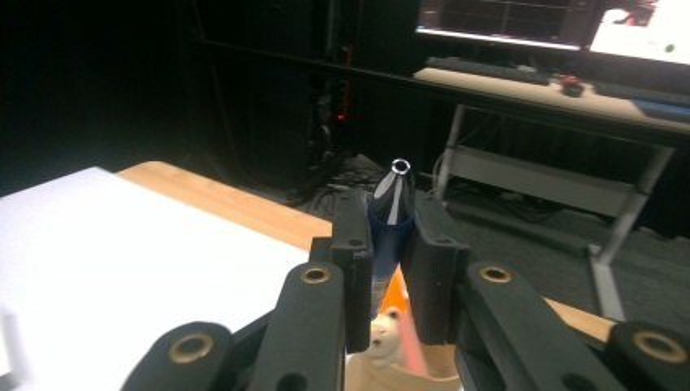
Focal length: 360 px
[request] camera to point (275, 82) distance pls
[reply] 56.5in.
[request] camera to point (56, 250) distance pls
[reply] 15.5in.
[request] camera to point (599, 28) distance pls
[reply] 48.6in.
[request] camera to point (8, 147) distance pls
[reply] 33.8in.
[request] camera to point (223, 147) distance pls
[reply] 59.5in.
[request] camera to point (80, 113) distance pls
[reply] 39.5in.
